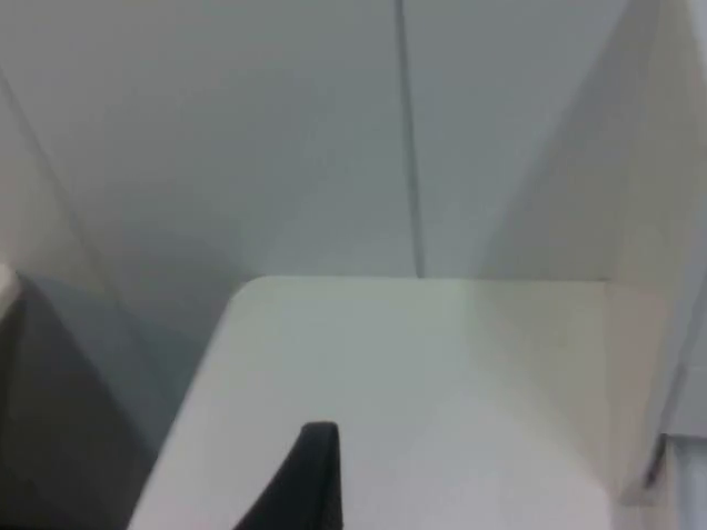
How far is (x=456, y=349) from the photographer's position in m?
0.68

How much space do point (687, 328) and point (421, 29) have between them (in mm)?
318

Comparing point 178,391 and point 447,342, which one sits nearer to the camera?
point 447,342

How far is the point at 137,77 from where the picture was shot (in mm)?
645

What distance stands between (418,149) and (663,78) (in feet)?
0.75

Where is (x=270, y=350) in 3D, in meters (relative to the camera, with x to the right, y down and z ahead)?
(-0.087, 0.091, 0.719)

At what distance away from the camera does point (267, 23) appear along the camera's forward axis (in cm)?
58.5

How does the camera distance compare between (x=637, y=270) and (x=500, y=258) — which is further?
(x=500, y=258)

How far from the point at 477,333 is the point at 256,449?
0.25 meters

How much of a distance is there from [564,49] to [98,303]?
2.115 ft

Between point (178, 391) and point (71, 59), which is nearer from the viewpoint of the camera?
point (71, 59)

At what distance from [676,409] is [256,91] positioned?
43.5cm

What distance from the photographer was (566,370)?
0.65 metres

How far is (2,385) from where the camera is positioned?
1049 mm

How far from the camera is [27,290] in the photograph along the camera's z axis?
2.943ft

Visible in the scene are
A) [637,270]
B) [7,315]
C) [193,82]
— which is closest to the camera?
[637,270]

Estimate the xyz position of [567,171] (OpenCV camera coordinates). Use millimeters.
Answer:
(198, -86, 635)

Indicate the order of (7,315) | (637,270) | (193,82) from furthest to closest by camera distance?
(7,315) > (193,82) > (637,270)

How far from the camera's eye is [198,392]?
690 mm

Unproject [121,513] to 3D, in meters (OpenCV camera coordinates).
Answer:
(-0.451, 0.485, 1.333)

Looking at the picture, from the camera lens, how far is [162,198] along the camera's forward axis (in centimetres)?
74.5

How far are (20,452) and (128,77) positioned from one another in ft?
2.80

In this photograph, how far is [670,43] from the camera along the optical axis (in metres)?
0.46
